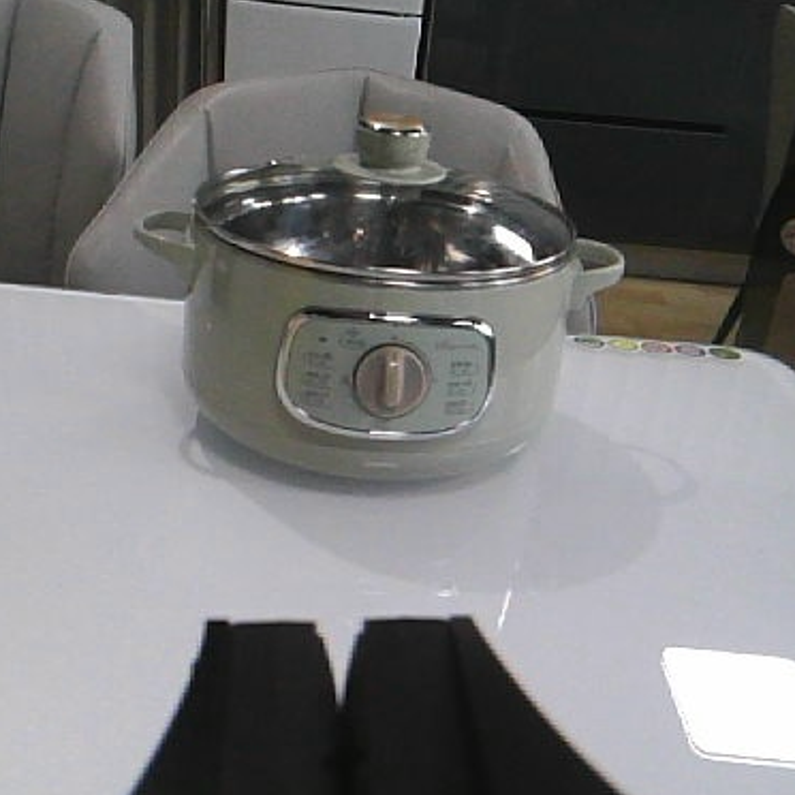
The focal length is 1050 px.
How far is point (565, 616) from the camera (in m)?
0.534
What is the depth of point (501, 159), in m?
0.992
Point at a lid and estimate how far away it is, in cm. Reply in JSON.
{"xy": [451, 229], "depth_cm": 61.3}
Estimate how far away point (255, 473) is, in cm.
64.1
